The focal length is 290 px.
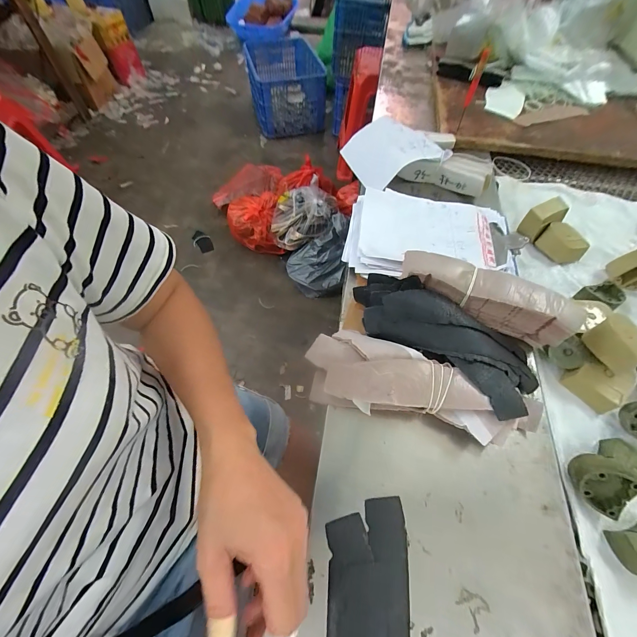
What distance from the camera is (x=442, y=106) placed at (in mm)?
612

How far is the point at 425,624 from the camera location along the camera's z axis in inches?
8.90

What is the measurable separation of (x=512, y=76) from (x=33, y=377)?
98.0 centimetres

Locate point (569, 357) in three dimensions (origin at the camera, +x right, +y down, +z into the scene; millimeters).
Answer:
(294, 46, 338)

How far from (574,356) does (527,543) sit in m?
0.209

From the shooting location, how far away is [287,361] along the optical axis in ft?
3.555

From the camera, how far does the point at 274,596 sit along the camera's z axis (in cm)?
17.5

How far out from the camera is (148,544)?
0.266 metres

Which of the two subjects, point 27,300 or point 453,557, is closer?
point 27,300

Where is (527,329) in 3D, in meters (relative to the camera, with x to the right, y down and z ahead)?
(0.232, 0.012, 0.320)

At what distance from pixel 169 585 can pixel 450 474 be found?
325mm

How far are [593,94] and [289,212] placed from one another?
0.924m

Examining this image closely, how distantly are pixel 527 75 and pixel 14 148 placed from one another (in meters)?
0.950

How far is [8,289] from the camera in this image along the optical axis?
0.141 metres

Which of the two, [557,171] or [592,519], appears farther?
[557,171]

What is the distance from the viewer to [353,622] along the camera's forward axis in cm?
21.7

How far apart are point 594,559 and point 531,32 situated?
0.929 metres

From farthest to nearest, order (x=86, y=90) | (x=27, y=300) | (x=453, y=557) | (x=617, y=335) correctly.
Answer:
(x=86, y=90) > (x=617, y=335) > (x=453, y=557) > (x=27, y=300)

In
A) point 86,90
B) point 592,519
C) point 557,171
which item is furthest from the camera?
point 86,90

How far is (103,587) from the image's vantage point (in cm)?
22.8

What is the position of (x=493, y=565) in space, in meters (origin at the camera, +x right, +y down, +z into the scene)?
(0.148, 0.208, 0.244)

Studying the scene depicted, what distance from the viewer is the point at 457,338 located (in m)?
0.302

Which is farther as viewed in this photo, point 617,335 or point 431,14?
point 431,14
